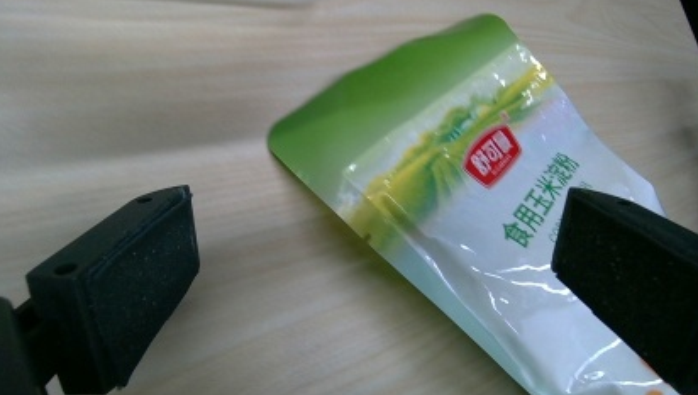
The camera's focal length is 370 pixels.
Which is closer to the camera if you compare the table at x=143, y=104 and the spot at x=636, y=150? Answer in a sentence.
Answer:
Comparing the table at x=143, y=104 and the spot at x=636, y=150, the smaller distance from the camera belongs to the table at x=143, y=104.
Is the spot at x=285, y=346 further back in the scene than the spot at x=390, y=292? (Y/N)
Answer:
N
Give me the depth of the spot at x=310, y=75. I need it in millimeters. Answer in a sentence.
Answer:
The distance between the camera and the spot at x=310, y=75 comes out to 153 mm.
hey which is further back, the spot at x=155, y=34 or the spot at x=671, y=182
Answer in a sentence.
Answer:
From the camera's viewpoint, the farther of the spot at x=155, y=34 and the spot at x=671, y=182 is the spot at x=671, y=182.
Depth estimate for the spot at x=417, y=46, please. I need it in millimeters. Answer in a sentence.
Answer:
From the lens, the spot at x=417, y=46 is about 178 mm away.
